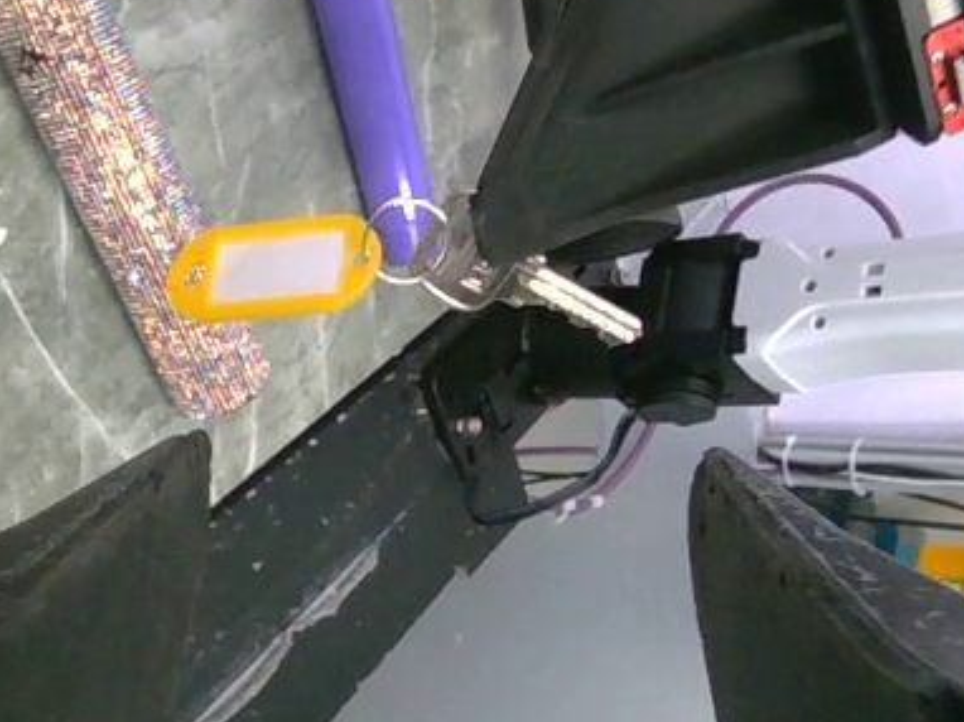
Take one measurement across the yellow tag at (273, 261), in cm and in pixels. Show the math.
Physical size: about 2.0 cm
Endpoints: (269, 223), (279, 318)
Apparent size = sqrt((279 - 269)^2 + (318 - 223)^2) = 96 px
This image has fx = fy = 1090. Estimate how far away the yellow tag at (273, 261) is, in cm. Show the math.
Depth = focal length * physical size / apparent size = 1090 * 2.0 / 96 = 22.7 cm
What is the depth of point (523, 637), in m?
0.62
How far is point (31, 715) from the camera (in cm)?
9.2
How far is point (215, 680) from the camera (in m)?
0.44
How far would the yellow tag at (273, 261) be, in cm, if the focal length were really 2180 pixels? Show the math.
Depth = focal length * physical size / apparent size = 2180 * 2.0 / 96 = 45.4 cm
